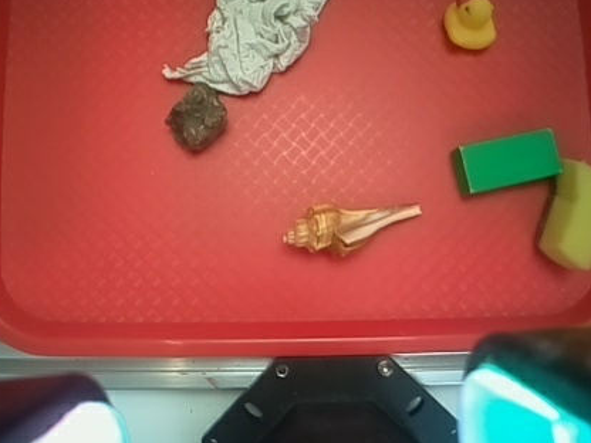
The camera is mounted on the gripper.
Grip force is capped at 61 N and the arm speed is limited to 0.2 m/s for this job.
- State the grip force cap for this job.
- The grip force is capped at 61 N.
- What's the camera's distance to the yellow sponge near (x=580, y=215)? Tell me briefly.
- Maybe 26.9 cm.
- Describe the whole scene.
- Several small objects lie spread out on a red surface with a raised rim, including a spiral shell, a brown rock, a crumpled pale cloth, a rubber duck, a green block and a yellow-green piece. Dark parts of a gripper show along the bottom edge of the view.
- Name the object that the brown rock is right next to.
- The crumpled pale cloth.
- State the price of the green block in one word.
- Unknown
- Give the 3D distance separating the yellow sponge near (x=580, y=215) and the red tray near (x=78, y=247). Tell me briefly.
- About 29.7 cm apart.
